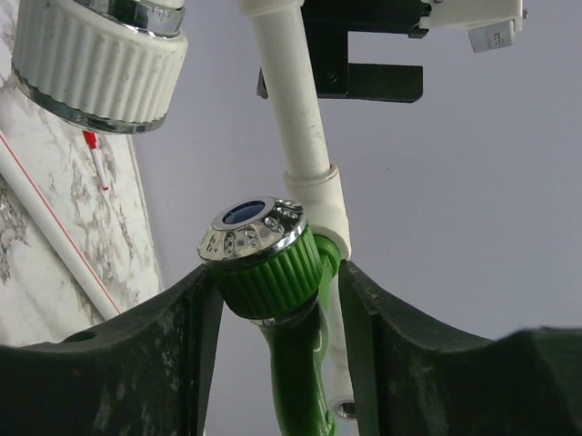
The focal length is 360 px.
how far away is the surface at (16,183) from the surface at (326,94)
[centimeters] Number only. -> 41.6
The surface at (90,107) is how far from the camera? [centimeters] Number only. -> 8.4
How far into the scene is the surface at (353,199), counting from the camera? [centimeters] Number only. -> 67.7
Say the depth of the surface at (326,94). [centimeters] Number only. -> 20.7
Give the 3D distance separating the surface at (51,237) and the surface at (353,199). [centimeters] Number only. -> 48.6
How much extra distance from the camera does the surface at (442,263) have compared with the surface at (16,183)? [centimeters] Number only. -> 24.5
